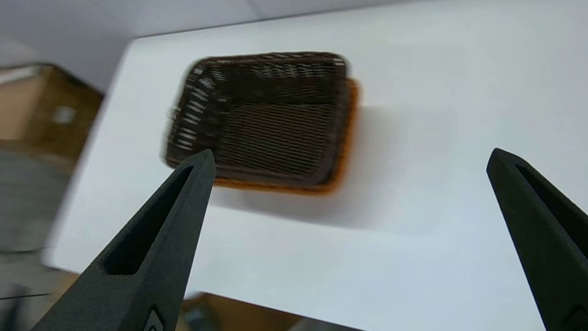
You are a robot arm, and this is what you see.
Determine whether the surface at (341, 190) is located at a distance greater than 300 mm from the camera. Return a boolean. True
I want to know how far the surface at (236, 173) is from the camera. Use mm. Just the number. 592
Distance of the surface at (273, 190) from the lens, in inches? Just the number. 26.0
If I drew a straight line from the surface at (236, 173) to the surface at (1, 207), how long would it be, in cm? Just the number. 236.2
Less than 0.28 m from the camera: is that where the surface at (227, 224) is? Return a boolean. False
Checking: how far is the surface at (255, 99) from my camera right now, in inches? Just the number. 28.6
